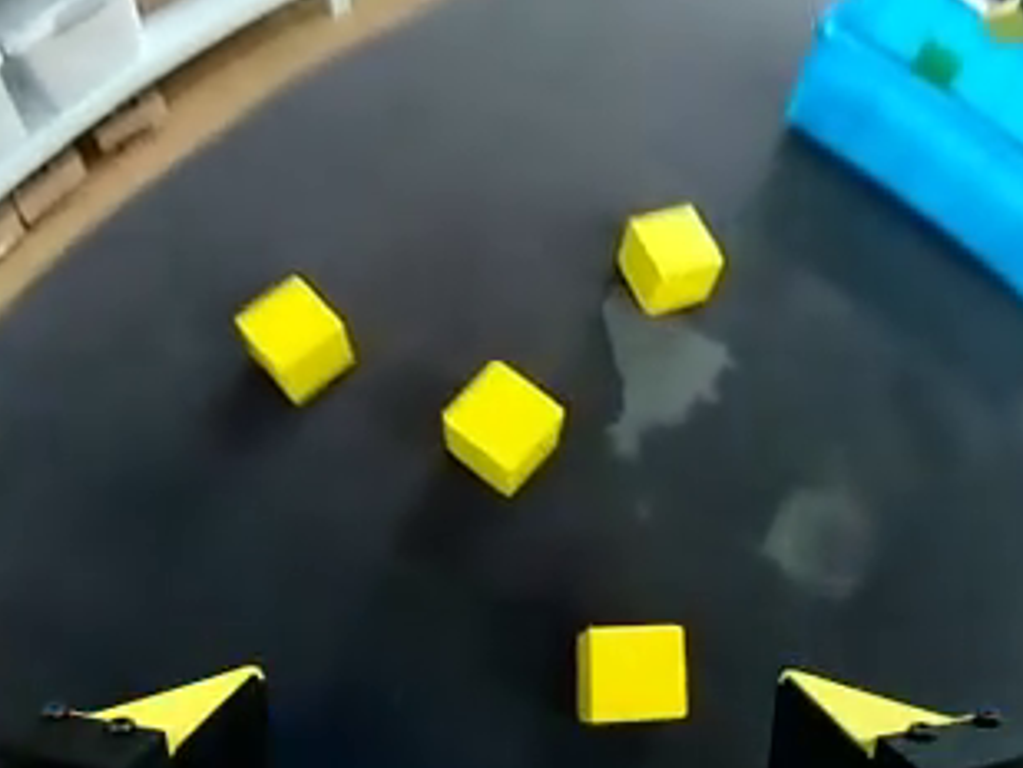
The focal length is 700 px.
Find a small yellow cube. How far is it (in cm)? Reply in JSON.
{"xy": [292, 329], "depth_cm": 24.7}
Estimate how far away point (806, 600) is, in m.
0.245
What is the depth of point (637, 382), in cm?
27.7
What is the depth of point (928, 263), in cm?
31.7
